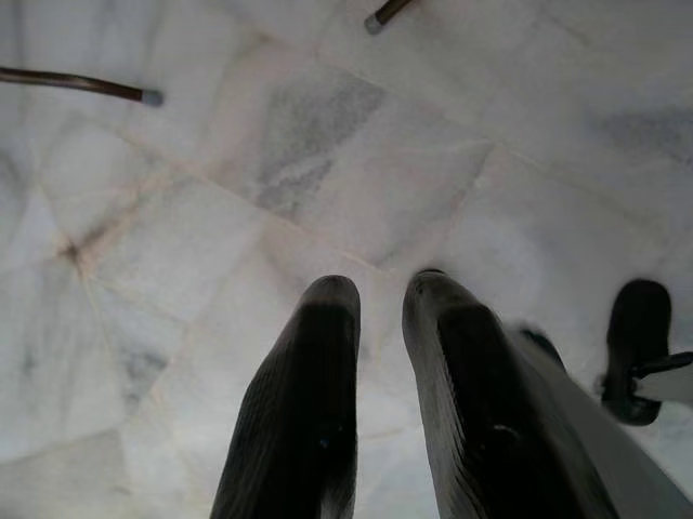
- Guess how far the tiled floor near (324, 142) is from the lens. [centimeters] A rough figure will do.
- The camera is 70 centimeters from the tiled floor near (324, 142).
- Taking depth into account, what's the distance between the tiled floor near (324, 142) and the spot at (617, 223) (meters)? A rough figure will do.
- It comes to 0.46 meters.
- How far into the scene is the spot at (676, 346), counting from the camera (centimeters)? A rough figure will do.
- About 61 centimeters.
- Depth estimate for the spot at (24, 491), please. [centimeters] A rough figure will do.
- Around 82 centimeters.
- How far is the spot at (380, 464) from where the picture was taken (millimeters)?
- The camera is 676 millimeters from the spot at (380, 464).
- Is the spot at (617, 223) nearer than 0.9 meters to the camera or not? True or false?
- true
